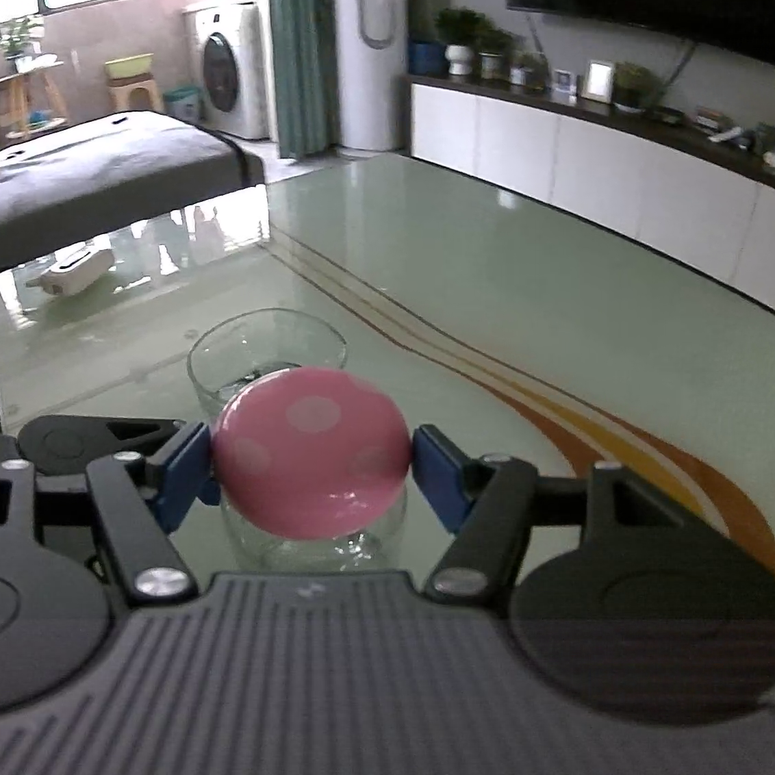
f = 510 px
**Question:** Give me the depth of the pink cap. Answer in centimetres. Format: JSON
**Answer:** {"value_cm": 12.0}

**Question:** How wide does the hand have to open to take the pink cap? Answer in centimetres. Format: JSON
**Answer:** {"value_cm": 4.9}

